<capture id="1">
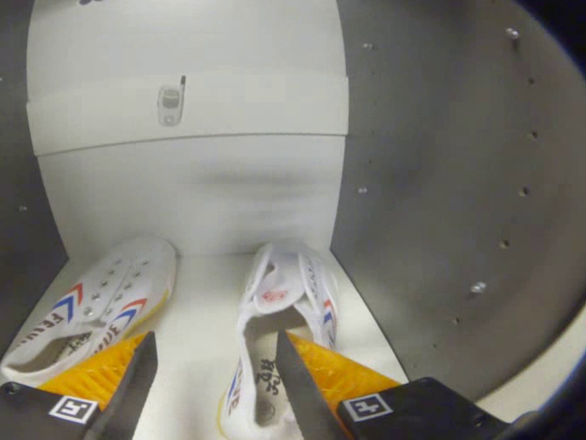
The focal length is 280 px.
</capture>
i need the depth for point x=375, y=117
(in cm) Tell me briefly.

Around 22.6 cm.

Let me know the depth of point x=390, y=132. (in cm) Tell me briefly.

I'd say 21.0 cm.

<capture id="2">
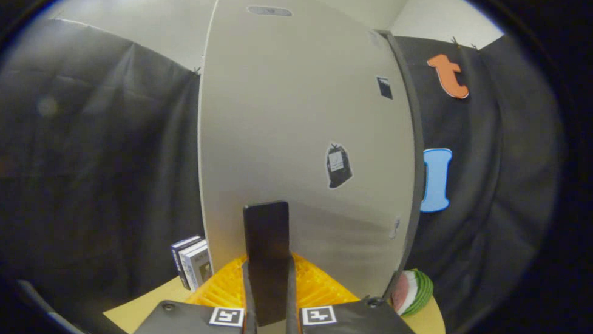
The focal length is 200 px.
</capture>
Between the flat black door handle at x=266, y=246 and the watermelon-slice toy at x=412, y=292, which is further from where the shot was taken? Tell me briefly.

The more distant is the watermelon-slice toy.

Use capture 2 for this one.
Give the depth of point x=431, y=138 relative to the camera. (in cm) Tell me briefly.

About 68.1 cm.

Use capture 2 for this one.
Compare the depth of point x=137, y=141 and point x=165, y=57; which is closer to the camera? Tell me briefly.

That would be point x=137, y=141.

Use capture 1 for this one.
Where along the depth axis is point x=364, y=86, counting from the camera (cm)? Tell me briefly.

It's 22.9 cm away.

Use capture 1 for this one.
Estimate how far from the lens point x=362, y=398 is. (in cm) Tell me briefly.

7.3 cm.

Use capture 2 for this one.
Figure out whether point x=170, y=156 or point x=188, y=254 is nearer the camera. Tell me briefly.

Point x=188, y=254 is the nearer one.

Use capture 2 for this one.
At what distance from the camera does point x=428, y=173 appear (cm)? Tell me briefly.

Its depth is about 69.7 cm.

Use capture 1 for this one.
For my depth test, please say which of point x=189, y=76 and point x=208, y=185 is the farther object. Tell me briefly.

I think point x=208, y=185.

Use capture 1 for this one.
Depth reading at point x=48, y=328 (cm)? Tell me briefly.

Looks like 13.5 cm.

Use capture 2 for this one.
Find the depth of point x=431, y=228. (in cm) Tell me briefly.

69.9 cm from the camera.

